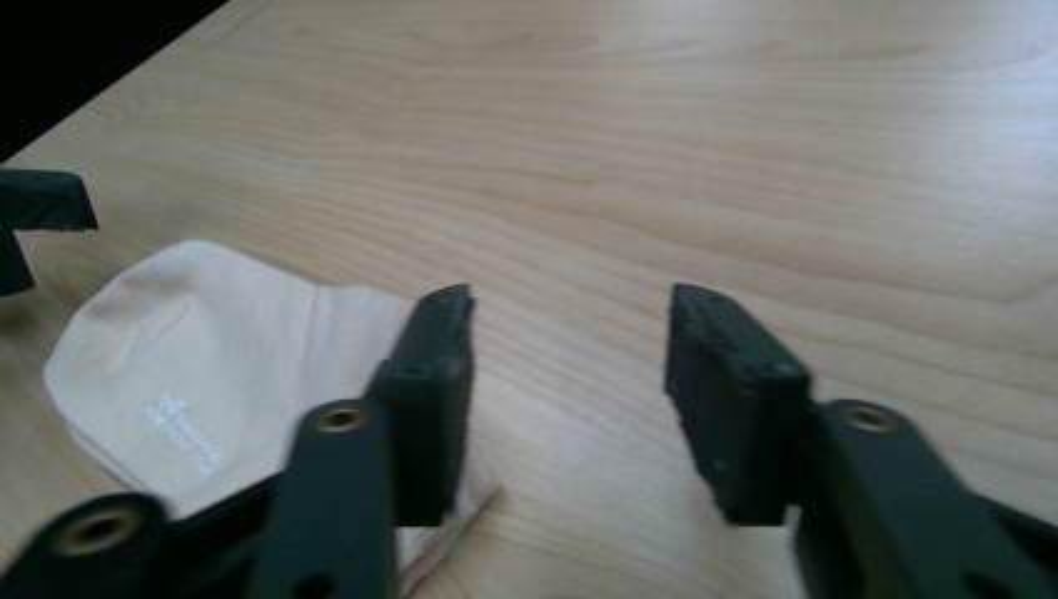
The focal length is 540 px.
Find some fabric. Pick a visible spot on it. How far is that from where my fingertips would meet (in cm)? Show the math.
Where the fingertips would meet: at (570, 330), depth ≈ 11.2 cm
Fabric: at (210, 345), depth ≈ 19.2 cm
Ahead = object depth - fingertip depth = 19.2 - 11.2 = 8.0 cm
Right of the fingertips ≈ -12.2 cm
Down from the fingertips ≈ 1.0 cm
Distance = √(ahead² + right² + down²) = √(8.0² + (-12.2)² + 1.0²) = 14.6 cm
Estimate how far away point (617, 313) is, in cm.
16.3
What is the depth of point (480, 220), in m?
0.208
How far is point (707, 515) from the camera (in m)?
0.123
